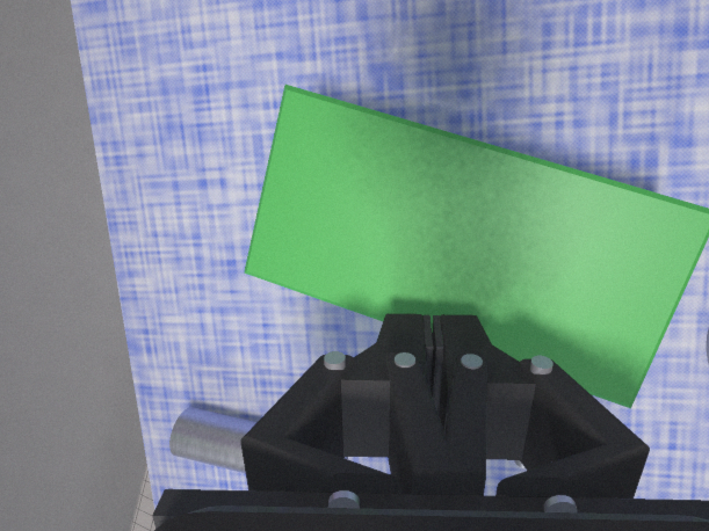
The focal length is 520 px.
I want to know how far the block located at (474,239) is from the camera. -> Estimated at 136 millimeters.
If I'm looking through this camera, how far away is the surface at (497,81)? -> 179 millimeters, roughly.
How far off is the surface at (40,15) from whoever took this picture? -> Close to 1183 millimeters.
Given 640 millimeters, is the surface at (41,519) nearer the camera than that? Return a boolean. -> False
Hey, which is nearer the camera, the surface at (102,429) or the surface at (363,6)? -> The closer one is the surface at (363,6).
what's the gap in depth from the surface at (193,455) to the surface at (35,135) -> It's 1028 millimeters farther away.
